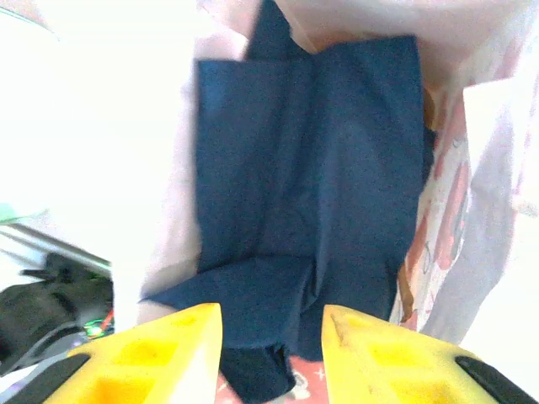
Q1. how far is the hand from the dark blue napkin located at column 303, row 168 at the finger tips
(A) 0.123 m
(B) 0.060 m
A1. A

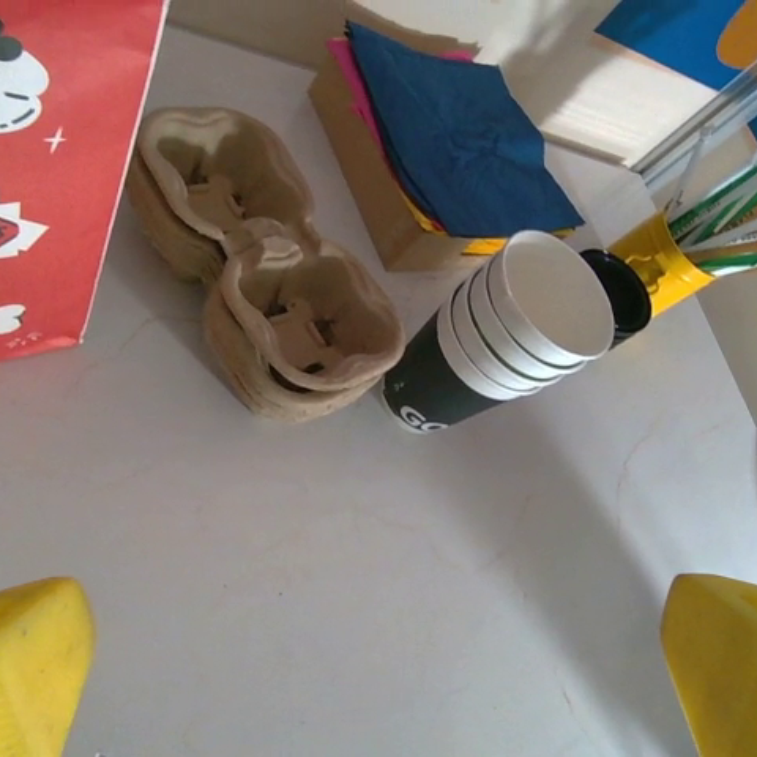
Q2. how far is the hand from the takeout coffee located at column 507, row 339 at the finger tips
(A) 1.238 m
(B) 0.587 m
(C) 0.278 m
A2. C

